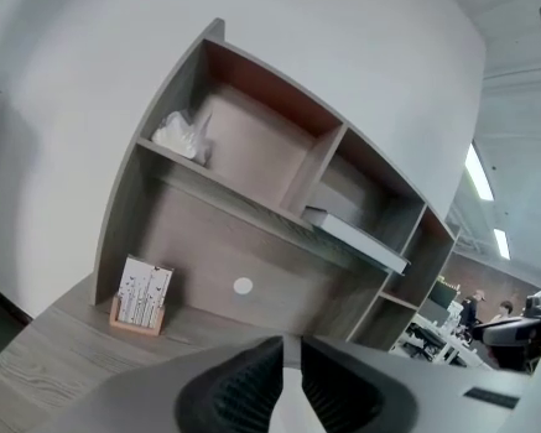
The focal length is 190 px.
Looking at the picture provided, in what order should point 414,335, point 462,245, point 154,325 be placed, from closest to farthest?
point 154,325, point 414,335, point 462,245

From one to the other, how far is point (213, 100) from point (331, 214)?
36.9cm

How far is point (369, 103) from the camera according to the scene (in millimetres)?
464

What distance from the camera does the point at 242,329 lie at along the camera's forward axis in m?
0.458

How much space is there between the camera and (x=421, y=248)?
0.572 m

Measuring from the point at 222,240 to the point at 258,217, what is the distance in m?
0.107

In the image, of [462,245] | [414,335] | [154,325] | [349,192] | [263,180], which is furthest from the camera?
[462,245]

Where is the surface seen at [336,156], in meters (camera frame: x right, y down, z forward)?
(0.173, -0.166, 0.480)

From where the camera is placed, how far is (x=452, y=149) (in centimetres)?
55.7

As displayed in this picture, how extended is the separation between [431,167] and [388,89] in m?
0.320

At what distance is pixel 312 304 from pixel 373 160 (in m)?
0.454

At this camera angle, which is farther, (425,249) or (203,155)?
(425,249)

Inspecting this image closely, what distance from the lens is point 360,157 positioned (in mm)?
422

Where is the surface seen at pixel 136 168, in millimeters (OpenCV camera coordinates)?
(-247, -94, 314)

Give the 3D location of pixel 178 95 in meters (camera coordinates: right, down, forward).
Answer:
(-0.178, -0.236, 0.323)

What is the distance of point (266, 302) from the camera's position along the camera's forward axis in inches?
19.81

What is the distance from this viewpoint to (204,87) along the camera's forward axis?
39.3 centimetres

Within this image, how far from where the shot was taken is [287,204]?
414 mm

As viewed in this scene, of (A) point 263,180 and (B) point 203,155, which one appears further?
(A) point 263,180

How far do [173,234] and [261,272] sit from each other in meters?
0.246

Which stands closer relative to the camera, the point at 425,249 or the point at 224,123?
the point at 224,123

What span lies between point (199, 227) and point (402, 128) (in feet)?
2.192

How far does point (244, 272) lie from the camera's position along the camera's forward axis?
1.570ft
